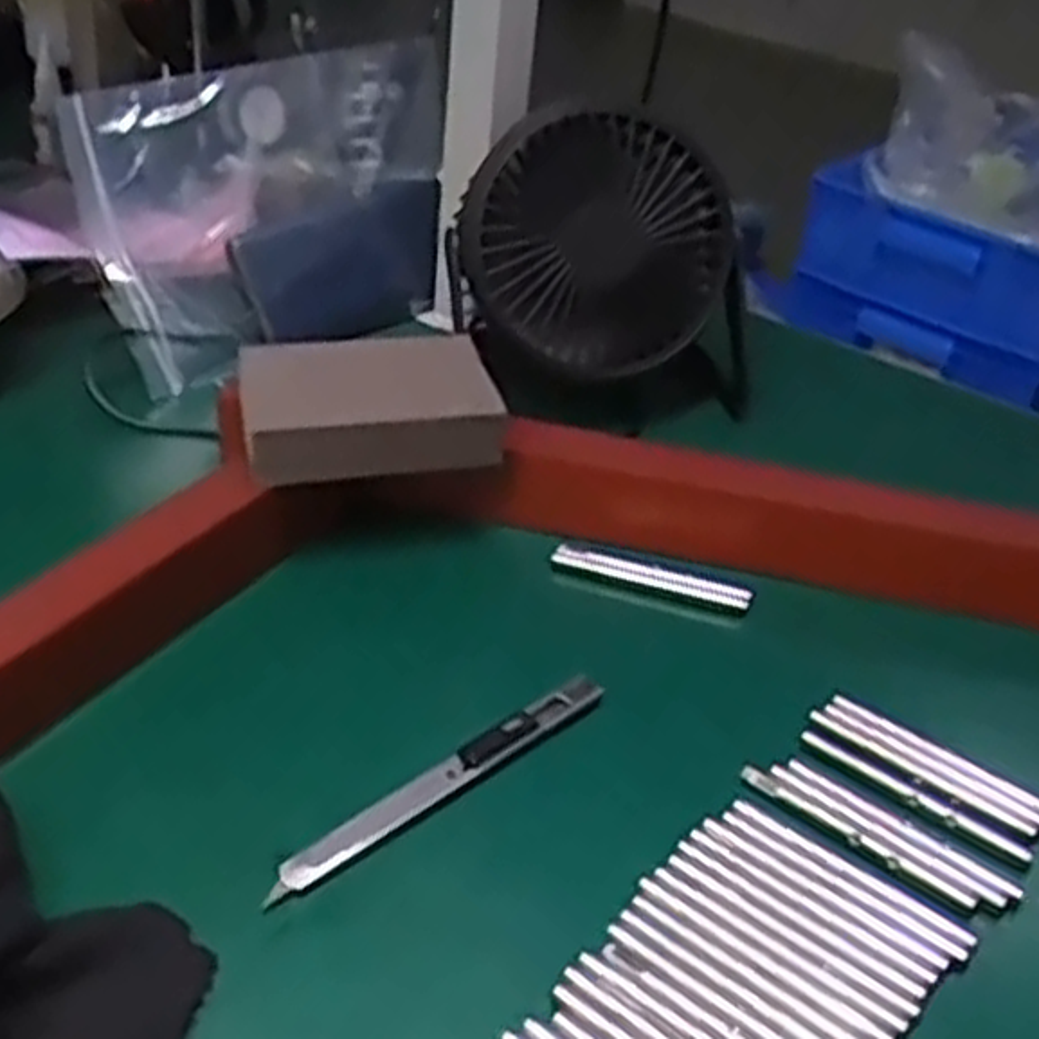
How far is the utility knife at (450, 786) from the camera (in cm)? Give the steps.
Opposite edges: (266, 898), (600, 685)
Actual size across the line of sight ≈ 12.5 cm
Size in the image = sqrt((600 - 266)^2 + (898 - 685)^2) = 396 px
Focal length ≈ 1270 px
Depth = focal length * actual size / size in the image = 1270 * 12.5 / 396 = 40.1 cm
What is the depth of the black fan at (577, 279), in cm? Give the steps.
Opposite edges: (595, 106), (597, 389)
Actual size across the line of sight ≈ 13.5 cm
Size in the image = sqrt((597 - 595)^2 + (389 - 106)^2) = 283 px
Depth = focal length * actual size / size in the image = 1270 * 13.5 / 283 = 60.6 cm
